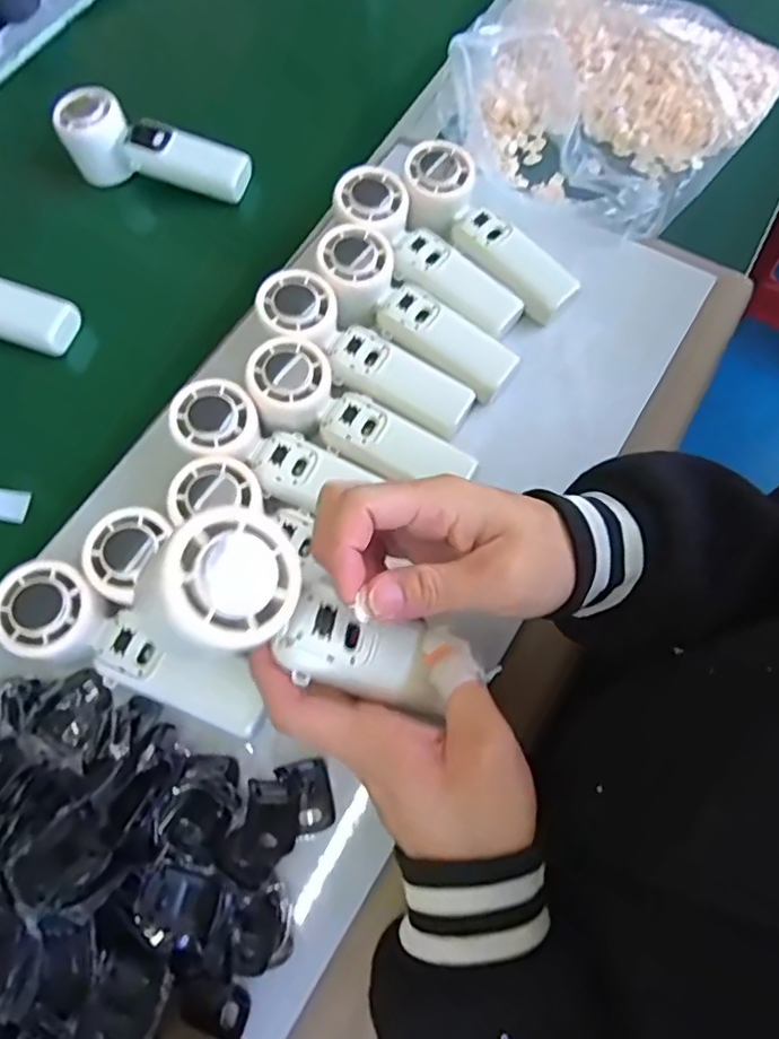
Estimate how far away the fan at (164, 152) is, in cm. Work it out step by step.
Edge pixels: (51, 115), (240, 202)
Physical size ≈ 18.4 cm
Size in the image = sqrt((240 - 51)^2 + (202 - 115)^2) = 208 px
Focal length ≈ 640 px
Distance from the camera = focal length * physical size / size in the image = 640 * 18.4 / 208 = 56.6 cm
